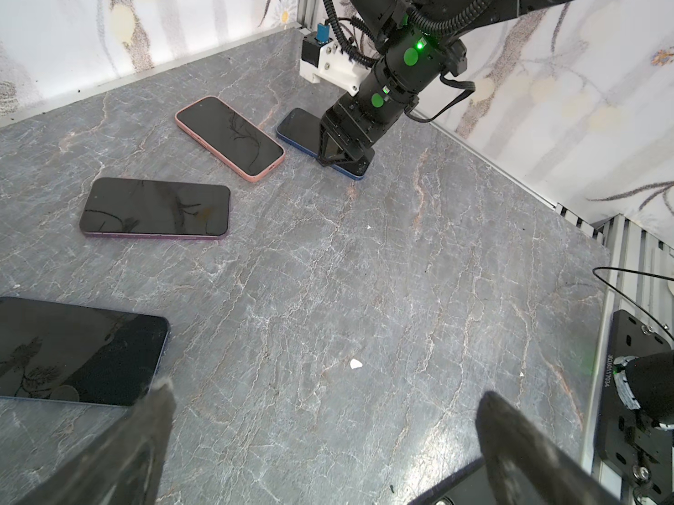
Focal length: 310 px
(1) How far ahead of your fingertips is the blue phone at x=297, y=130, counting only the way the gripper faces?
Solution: 416 millimeters
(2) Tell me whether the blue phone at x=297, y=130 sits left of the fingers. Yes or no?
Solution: Yes
